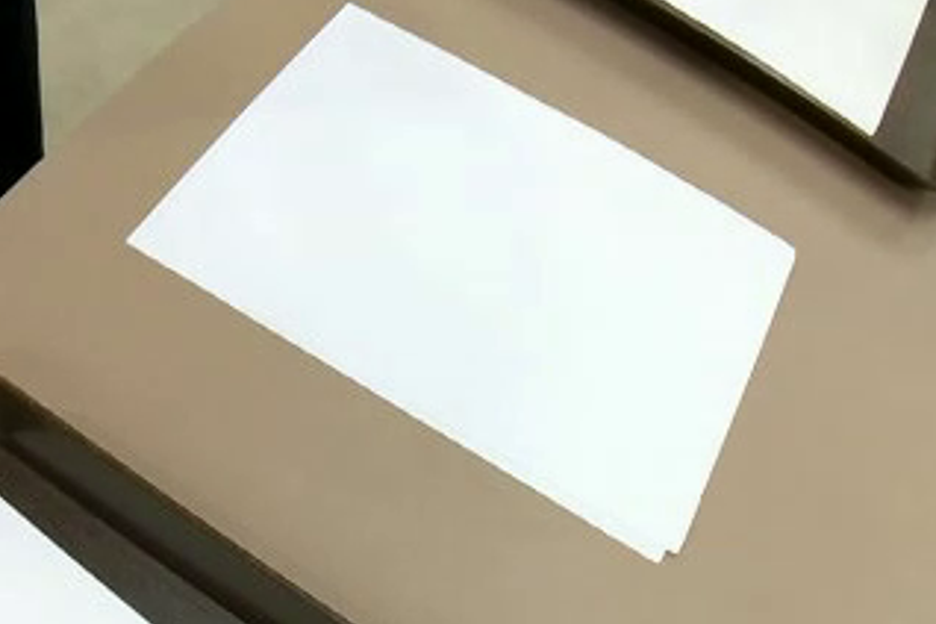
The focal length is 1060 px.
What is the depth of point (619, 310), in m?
0.53
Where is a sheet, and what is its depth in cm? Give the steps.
Pixel: (434, 231)
Edge pixels: (243, 114), (735, 411)
Size in pixels = √((735 − 243)² + (411 − 114)²) = 575 px
Real size ≈ 29.8 cm
Depth = focal length × real size ÷ size in pixels = 1060 × 29.8 ÷ 575 = 54.9 cm
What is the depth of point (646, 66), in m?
0.61
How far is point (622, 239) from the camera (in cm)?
55.1
